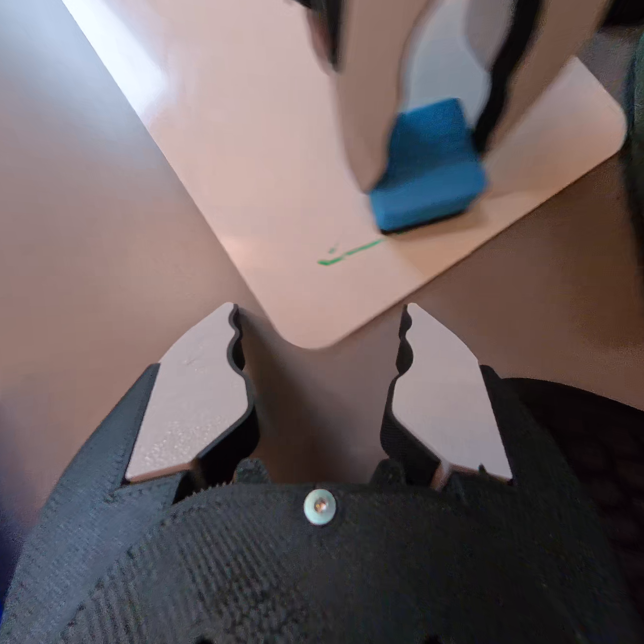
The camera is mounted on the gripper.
**What's the distance from my viewpoint to the spot at pixel (249,216)?
[a] 113.5 centimeters [b] 57.7 centimeters [c] 14.9 centimeters [d] 29.4 centimeters**
[c] 14.9 centimeters

**what's the gap in depth from the spot at pixel (285,442) to the spot at pixel (56,17)
[a] 2.2 centimeters [b] 4.0 centimeters [c] 1.2 centimeters**
[a] 2.2 centimeters

**Range to the spot at pixel (42,315)?
[a] 1.6 centimeters [b] 14.3 centimeters [c] 6.9 centimeters [d] 3.3 centimeters**
[b] 14.3 centimeters

**What's the length of the vector from the spot at pixel (56,17) to the spot at pixel (42,315)?
[a] 7.8 centimeters [b] 17.8 centimeters [c] 11.8 centimeters**
[b] 17.8 centimeters

**What distance is there between the spot at pixel (89,73) and the spot at pixel (285,442)?
[a] 44.4 centimeters [b] 23.7 centimeters**
[b] 23.7 centimeters

**How far is the spot at pixel (460,24) from me, looking through this camera?
[a] 16.1 centimeters [b] 8.6 centimeters**
[a] 16.1 centimeters

**Quick one: depth of the spot at pixel (520,192)?
[a] 15.2 centimeters [b] 28.8 centimeters [c] 54.9 centimeters [d] 8.0 centimeters**
[a] 15.2 centimeters

